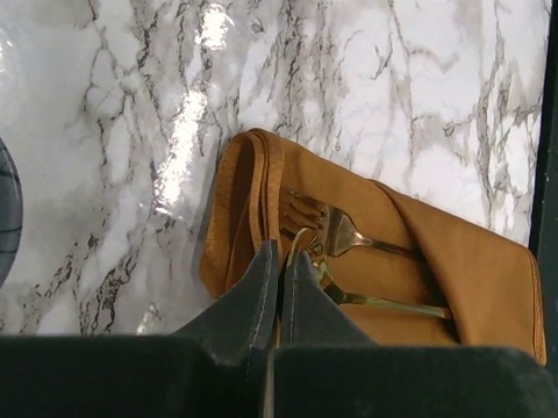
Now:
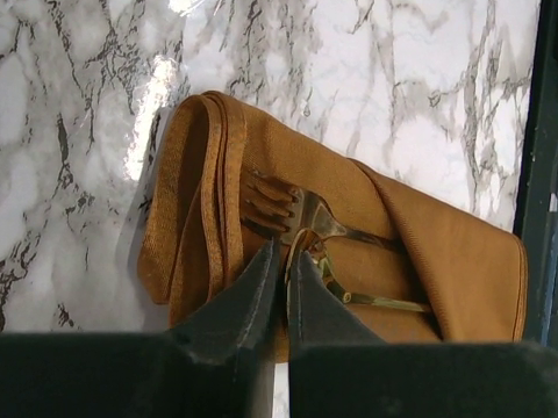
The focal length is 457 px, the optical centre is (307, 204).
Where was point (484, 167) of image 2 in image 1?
[498, 188]
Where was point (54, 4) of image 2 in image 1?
[147, 76]
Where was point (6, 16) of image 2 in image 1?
[116, 89]
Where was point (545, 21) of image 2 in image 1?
[554, 52]
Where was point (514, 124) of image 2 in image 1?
[526, 148]
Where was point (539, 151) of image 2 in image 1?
[553, 171]
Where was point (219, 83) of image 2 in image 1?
[266, 127]
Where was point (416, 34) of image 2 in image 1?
[430, 74]
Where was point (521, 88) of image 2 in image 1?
[532, 115]
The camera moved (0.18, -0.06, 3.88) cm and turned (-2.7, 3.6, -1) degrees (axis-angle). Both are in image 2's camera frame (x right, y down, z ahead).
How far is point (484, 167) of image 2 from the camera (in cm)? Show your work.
Same point in image 1: (498, 188)
Lens distortion: small
With the camera's turn undone = (498, 188) rotated by (2.7, -3.6, 1) degrees = (466, 170)
Disparity in x = 466 − 484 = -18 px
Pixels from centre = 466 − 307 = 159 px
Depth = (focal length × move right − pixels from centre × move ahead) ÷ disparity = (457 × 0.18 − 159 × 3.88) ÷ (-18) = (82.26 − 616.92) ÷ (-18) = -534.66 ÷ (-18) = 29.7 cm
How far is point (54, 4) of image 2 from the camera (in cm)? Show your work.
Same point in image 1: (147, 76)
Lens distortion: small
With the camera's turn undone = (147, 76) rotated by (2.7, -3.6, 1) degrees = (114, 46)
Disparity in x = 114 − 54 = 60 px
Pixels from centre = 114 − 307 = -193 px
Depth = (focal length × move right − pixels from centre × move ahead) ÷ disparity = (457 × 0.18 − (-193) × 3.88) ÷ 60 = (82.26 − (-748.84)) ÷ 60 = 831.1 ÷ 60 = 13.9 cm
